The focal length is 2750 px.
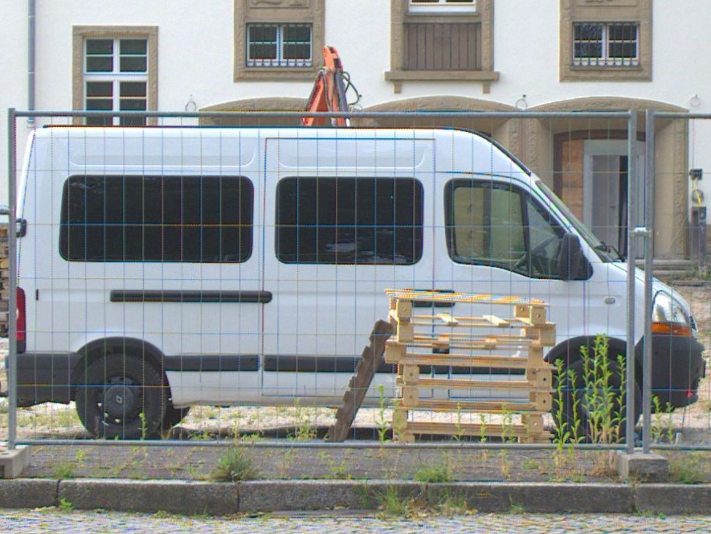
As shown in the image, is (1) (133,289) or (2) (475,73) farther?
(2) (475,73)

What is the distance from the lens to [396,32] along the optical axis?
4911 cm

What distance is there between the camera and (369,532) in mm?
13658

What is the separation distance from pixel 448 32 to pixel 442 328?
32.0 metres

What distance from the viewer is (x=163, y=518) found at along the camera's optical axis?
48.2ft

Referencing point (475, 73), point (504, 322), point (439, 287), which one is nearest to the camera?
point (504, 322)

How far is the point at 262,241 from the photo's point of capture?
822 inches

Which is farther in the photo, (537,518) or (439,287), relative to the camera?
(439,287)

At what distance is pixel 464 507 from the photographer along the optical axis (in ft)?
48.5

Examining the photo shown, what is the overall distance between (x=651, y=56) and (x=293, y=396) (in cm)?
2919

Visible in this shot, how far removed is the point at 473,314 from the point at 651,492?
19.5 feet

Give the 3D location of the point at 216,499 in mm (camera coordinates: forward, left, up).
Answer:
(14864, 750, -1247)

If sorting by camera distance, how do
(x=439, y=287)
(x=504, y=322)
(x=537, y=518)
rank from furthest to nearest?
(x=439, y=287) → (x=504, y=322) → (x=537, y=518)

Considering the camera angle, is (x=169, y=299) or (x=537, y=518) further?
(x=169, y=299)

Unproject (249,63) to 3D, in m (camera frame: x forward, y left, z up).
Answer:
(49.24, 1.90, 3.61)

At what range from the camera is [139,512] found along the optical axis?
14861 mm

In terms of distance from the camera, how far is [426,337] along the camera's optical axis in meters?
17.5

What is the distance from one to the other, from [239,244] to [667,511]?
6.76m

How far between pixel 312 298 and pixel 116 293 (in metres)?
1.49

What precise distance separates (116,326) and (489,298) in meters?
2.84

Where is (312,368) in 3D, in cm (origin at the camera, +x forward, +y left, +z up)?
(2071, 33, -76)

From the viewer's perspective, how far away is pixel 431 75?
48971mm

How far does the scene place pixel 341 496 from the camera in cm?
1481
